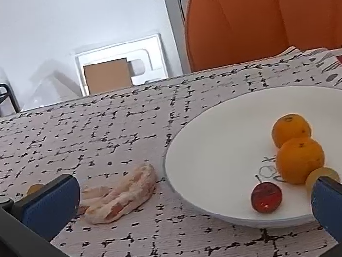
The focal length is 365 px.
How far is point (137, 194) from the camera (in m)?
0.325
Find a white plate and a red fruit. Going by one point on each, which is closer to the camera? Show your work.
White plate: pixel (217, 140), depth ≈ 37.0 cm
Red fruit: pixel (266, 197), depth ≈ 26.8 cm
Compare the depths: 26.8 < 37.0
Answer: red fruit
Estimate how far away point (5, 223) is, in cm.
7.3
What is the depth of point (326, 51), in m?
0.551
